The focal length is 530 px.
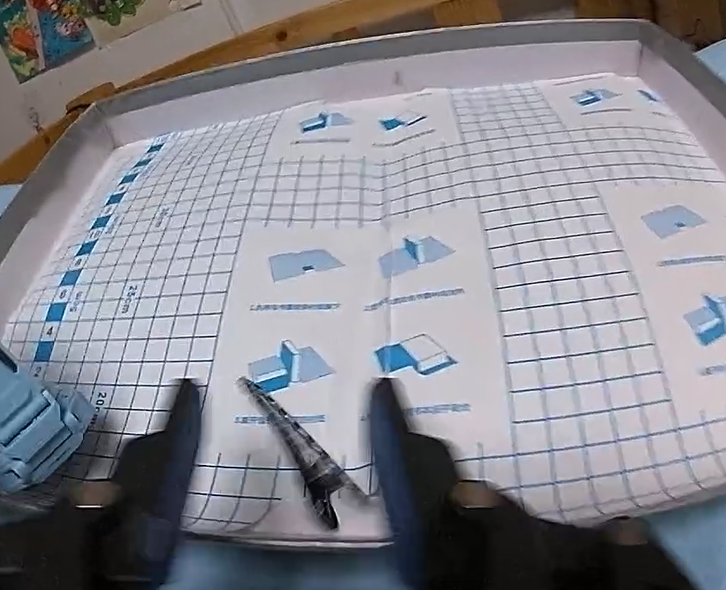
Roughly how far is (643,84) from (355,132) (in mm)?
162

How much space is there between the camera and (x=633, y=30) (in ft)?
0.792

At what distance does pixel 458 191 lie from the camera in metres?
0.204

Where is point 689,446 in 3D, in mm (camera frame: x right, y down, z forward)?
(87, 40, 117)

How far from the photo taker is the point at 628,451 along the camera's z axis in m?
0.122

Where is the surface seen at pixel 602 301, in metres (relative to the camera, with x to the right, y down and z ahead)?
(0.075, 0.003, 0.154)

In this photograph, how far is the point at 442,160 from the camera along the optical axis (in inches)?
8.67

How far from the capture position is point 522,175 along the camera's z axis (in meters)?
0.204

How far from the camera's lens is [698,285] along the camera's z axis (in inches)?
5.78

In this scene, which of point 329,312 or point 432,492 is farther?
point 329,312

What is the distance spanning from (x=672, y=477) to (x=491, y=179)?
0.133m

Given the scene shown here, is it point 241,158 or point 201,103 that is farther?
point 201,103

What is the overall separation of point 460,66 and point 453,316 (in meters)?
0.164

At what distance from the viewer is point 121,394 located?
0.162 meters

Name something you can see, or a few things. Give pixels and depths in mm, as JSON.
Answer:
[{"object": "slim dark hair clip", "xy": [297, 453], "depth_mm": 138}]

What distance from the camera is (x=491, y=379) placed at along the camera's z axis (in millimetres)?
146

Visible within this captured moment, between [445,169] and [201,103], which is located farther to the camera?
[201,103]

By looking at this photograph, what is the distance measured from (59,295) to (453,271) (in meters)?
0.163
